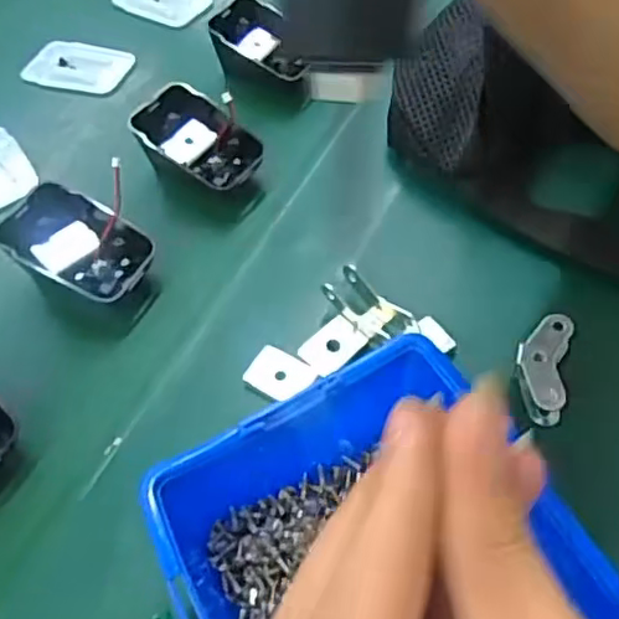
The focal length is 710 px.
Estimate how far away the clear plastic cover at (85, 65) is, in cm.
47.8
